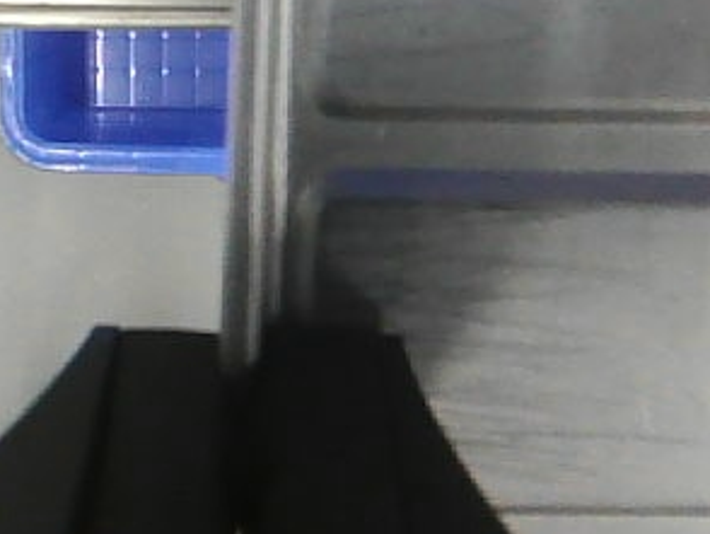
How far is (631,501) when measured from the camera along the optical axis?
146 mm

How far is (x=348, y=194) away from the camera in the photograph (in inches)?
5.09

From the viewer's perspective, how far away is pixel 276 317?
126mm

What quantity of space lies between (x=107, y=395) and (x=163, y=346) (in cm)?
1.1

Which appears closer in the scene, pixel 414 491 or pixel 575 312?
pixel 414 491

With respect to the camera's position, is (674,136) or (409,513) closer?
(409,513)

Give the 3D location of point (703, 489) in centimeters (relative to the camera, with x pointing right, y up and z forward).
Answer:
(4.0, -2.5, 14.7)

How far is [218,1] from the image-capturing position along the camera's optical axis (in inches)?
9.89

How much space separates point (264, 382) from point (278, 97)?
3.3 centimetres

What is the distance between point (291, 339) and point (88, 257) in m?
0.873

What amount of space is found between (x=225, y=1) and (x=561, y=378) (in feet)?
0.455

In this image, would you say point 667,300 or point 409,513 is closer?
point 409,513

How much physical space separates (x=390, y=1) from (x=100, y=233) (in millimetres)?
856

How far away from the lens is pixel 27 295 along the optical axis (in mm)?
957

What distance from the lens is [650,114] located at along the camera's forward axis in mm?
134

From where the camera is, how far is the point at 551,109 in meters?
0.131

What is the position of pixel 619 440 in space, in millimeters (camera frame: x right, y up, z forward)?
(30, -20, 144)

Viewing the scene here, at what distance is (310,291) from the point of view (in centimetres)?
13.0

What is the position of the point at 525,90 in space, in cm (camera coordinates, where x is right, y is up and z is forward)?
(1.8, 1.9, 13.0)

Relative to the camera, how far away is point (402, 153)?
0.424ft

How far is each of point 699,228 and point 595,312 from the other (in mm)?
15
